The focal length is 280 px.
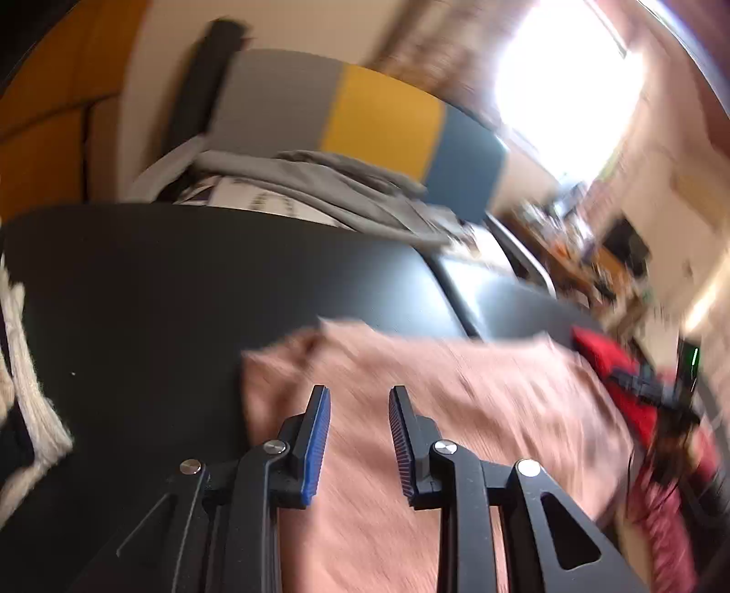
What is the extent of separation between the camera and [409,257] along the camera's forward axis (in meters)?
0.437

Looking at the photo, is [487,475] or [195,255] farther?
[195,255]

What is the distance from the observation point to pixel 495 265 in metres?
0.910

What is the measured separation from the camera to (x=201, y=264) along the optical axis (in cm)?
26.6

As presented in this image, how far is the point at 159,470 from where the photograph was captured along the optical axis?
0.401 ft

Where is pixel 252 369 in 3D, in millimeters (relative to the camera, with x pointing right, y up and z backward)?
(-78, -40, -185)

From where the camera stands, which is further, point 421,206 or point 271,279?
point 421,206

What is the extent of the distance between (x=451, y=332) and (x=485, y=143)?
1022mm

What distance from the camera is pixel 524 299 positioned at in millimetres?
518

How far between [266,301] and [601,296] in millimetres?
2107

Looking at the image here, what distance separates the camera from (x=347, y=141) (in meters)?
0.815

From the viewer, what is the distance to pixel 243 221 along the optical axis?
0.354 meters

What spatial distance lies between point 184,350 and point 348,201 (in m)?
0.639

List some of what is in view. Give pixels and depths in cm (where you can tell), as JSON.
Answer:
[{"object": "pink knit sweater", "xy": [456, 410]}, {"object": "black table", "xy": [182, 297], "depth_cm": 22.7}]

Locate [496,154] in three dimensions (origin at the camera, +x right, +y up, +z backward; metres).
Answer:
(0.581, 0.688, -0.962)

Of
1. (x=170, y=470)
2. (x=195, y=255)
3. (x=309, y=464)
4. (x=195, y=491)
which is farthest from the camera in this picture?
(x=195, y=255)

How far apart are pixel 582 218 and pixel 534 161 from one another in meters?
0.505

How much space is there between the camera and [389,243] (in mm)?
450
